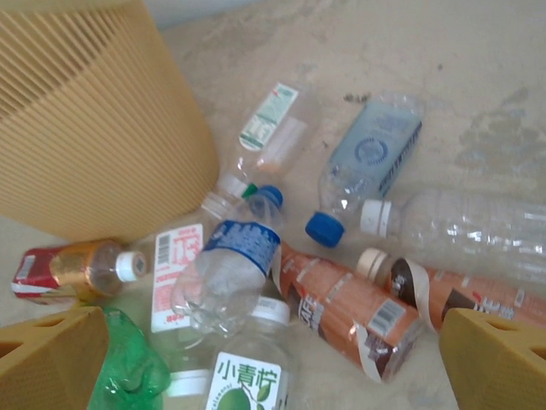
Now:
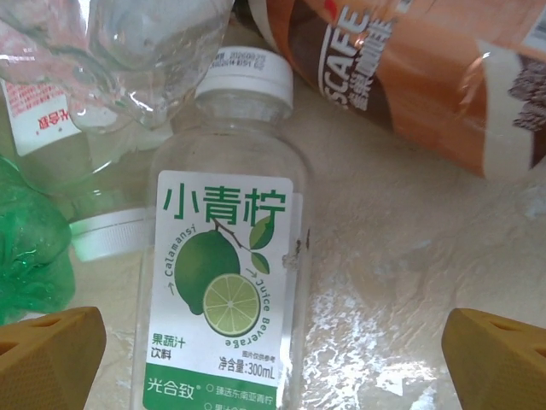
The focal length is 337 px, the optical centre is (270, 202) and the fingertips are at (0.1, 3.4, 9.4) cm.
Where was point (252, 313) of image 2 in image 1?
out of view
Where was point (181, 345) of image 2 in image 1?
out of view
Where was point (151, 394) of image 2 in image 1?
out of view
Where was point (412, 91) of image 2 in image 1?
[332, 334]
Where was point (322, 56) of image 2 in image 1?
[299, 310]
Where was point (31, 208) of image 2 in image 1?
[156, 362]
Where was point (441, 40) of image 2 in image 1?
[340, 316]
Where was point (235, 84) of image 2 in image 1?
[260, 314]
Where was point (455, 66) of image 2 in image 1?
[346, 328]
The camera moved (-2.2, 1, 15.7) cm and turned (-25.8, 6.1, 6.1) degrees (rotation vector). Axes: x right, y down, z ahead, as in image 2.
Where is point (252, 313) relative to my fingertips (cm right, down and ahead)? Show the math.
Match in image 1: out of view, so can't triangulate
Depth ≈ 12.1 cm
Right of the camera = (x − centre x) × depth ÷ focal length = (252 − 270) × 12.1 ÷ 337 = -0.6 cm
Down from the camera = (y − centre y) × depth ÷ focal length = (313 − 202) × 12.1 ÷ 337 = 4.0 cm
Offset = (right, down, depth) − fingertips = (-0.6, 4.0, 12.1) − (0.1, 3.4, 9.4) = (-0.7, 0.6, 2.7) cm
Would closing now pinch that exact spot? no
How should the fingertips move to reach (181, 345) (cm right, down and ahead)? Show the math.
Match in image 1: out of view, so can't triangulate
Depth ≈ 12.6 cm
Right of the camera = (x − centre x) × depth ÷ focal length = (181 − 270) × 12.6 ÷ 337 = -3.3 cm
Down from the camera = (y − centre y) × depth ÷ focal length = (345 − 202) × 12.6 ÷ 337 = 5.3 cm
Offset = (right, down, depth) − fingertips = (-3.3, 5.3, 12.6) − (0.1, 3.4, 9.4) = (-3.4, 1.9, 3.2) cm
Would closing now pinch that exact spot? no
